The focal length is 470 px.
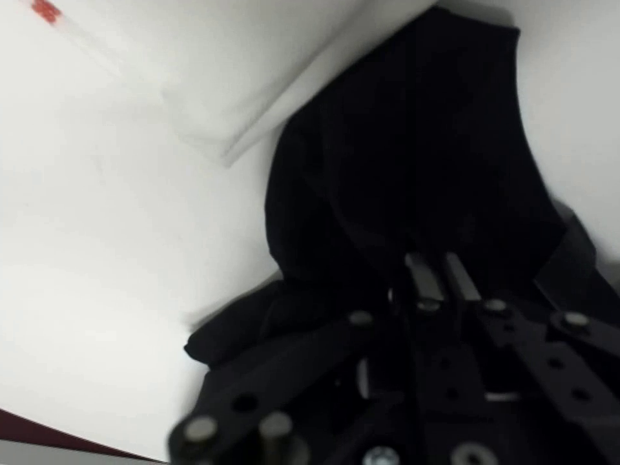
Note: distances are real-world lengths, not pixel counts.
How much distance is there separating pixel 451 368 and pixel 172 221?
0.186m

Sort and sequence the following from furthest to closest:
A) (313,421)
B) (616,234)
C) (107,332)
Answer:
(107,332) → (616,234) → (313,421)

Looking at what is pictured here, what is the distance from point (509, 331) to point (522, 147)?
0.095 meters

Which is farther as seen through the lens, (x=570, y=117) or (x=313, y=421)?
(x=570, y=117)

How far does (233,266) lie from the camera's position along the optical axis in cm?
26.0

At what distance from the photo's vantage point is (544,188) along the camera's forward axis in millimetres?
189

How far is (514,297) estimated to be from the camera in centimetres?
19.2

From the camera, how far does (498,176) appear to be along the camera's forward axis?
0.611 ft

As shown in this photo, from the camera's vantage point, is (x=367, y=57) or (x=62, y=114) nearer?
(x=367, y=57)

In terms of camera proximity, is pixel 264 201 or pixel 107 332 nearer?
pixel 264 201

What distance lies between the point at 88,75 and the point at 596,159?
21.4 cm

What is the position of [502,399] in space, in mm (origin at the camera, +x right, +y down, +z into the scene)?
(40, 35, 96)

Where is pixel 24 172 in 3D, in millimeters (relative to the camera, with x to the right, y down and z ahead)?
(-144, -30, 252)

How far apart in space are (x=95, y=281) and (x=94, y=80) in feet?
0.429

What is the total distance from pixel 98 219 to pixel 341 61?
16.1cm

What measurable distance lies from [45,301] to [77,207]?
3.75 inches

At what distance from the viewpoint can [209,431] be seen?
87 millimetres

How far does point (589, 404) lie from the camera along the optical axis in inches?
3.28

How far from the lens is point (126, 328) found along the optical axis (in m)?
0.317

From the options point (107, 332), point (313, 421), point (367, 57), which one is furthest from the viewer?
point (107, 332)

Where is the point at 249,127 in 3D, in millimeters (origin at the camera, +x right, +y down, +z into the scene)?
(-25, -43, 198)

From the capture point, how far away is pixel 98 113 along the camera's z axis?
0.220 metres

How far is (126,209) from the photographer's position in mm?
252
